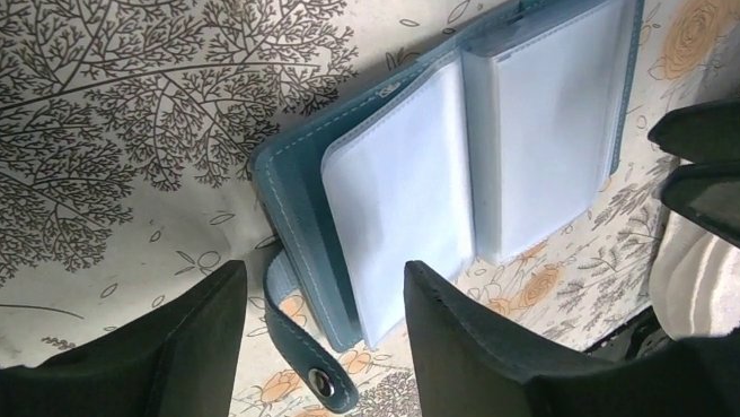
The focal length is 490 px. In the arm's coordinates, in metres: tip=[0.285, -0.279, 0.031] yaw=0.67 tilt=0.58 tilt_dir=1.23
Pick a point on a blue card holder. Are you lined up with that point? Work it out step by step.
Blue card holder: pixel (297, 155)
Where the gripper would land: (316, 251)
Error right in the picture ≈ -0.004 m
Error up in the picture ≈ 0.035 m
Picture right, in the arm's axes = (cos(yaw), sin(yaw)) = (cos(0.67), sin(0.67)) = (0.784, 0.621)
Picture up, in the arm's axes = (-sin(yaw), cos(yaw)) = (-0.621, 0.784)
Move = error right * picture right + error up * picture up = -0.004 * (0.784, 0.621) + 0.035 * (-0.621, 0.784) = (-0.025, 0.025) m
New position = tip + move = (0.285, -0.279) + (-0.025, 0.025) = (0.260, -0.254) m
Distance to move = sqrt((-0.025)^2 + 0.025^2) = 0.035 m
Lined up (within 0.02 m)? 0.035 >= 0.02, so no
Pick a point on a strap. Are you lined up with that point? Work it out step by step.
Strap: pixel (329, 383)
Where the gripper would land: (316, 251)
Error right in the picture ≈ -0.013 m (as if seen from straight overhead; perspective puts the point's pixel right of the landing spot)
Error up in the picture ≈ -0.018 m
Picture right, in the arm's axes = (cos(yaw), sin(yaw)) = (cos(0.67), sin(0.67)) = (0.784, 0.621)
Picture up, in the arm's axes = (-sin(yaw), cos(yaw)) = (-0.621, 0.784)
Move = error right * picture right + error up * picture up = -0.013 * (0.784, 0.621) + (-0.018) * (-0.621, 0.784) = (0.001, -0.022) m
New position = tip + move = (0.285, -0.279) + (0.001, -0.022) = (0.286, -0.301) m
Distance to move = sqrt(0.001^2 + (-0.022)^2) = 0.022 m
Lined up (within 0.02 m)? 0.022 >= 0.02, so no
